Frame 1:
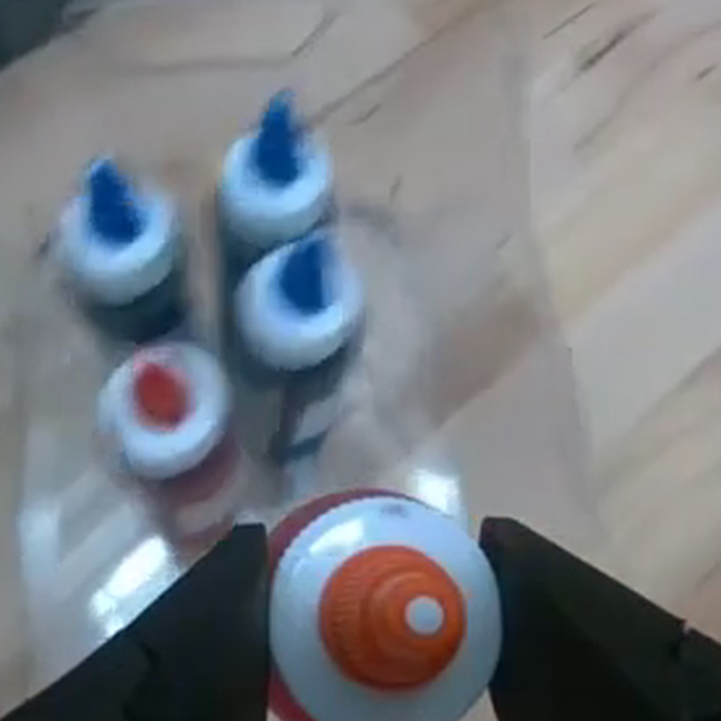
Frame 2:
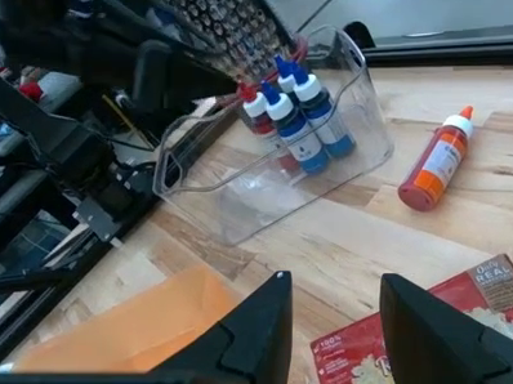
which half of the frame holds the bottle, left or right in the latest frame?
Right.
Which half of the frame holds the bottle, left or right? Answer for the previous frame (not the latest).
Left.
